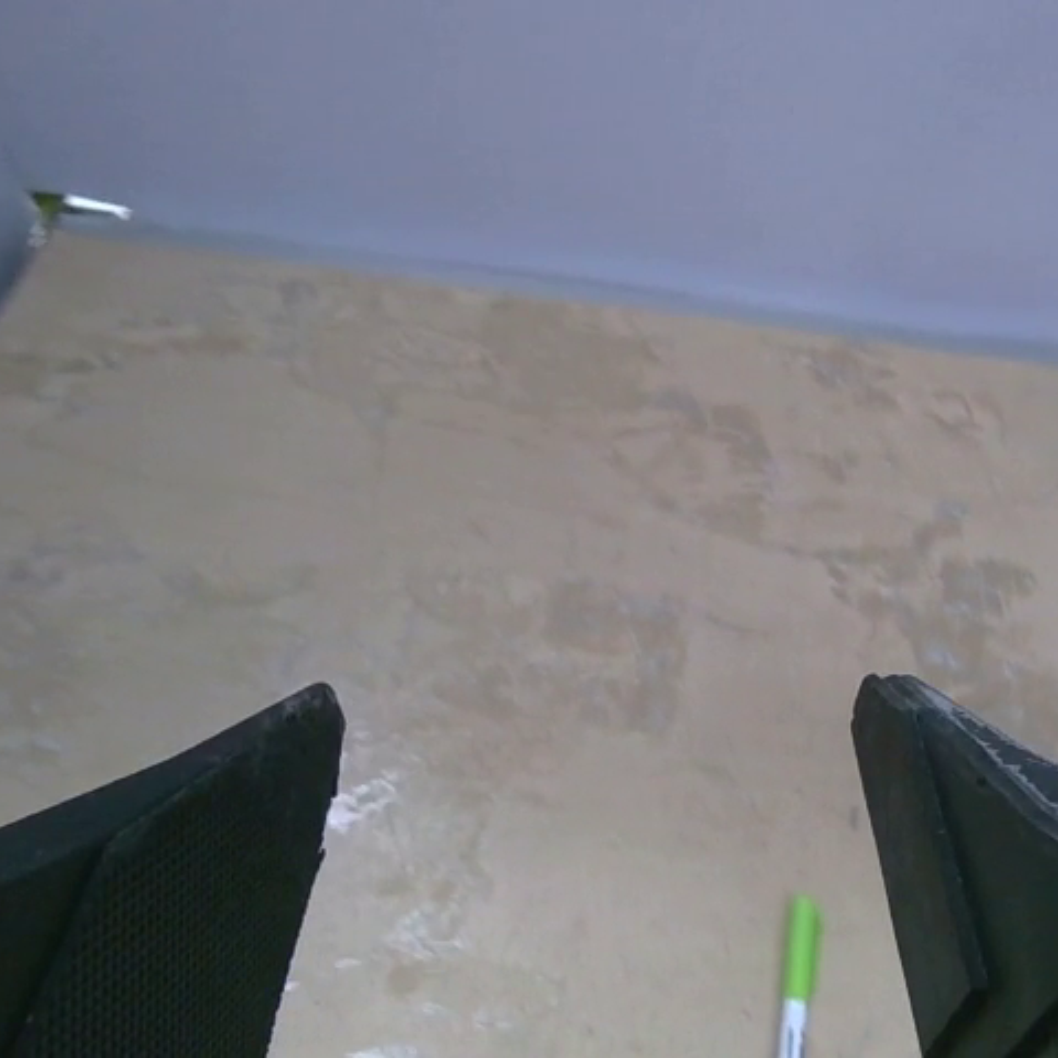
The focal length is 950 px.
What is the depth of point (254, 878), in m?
0.102
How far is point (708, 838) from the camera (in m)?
0.428
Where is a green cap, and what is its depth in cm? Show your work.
Position in the image: (805, 920)
Endpoints: (798, 999), (805, 898)
Size in the image = sqrt((805 - 798)^2 + (999 - 898)^2) = 101 px
Actual size ≈ 4.1 cm
Distance from the camera = focal length * actual size / size in the image = 950 * 4.1 / 101 = 38.6 cm
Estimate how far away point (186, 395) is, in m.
0.521
